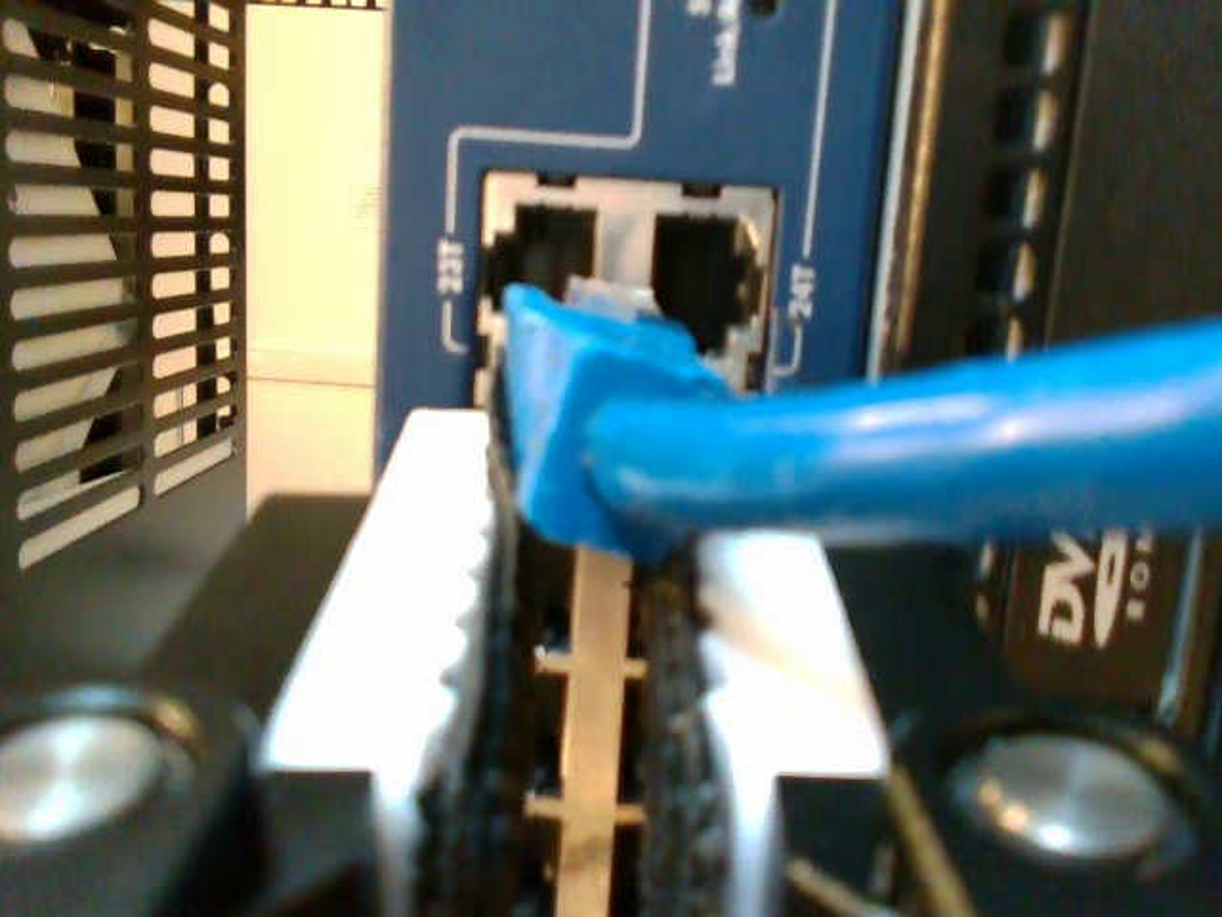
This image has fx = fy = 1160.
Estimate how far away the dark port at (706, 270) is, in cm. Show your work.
Actual span ≈ 1.2 cm
Opposite edges: (706, 216), (706, 350)
Span in the image = 350 - 216 = 134 px
Depth = focal length × actual span / span in the image = 1160 × 1.2 / 134 = 10.4 cm
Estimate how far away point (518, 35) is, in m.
0.102
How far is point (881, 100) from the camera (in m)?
0.103
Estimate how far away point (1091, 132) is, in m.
0.092
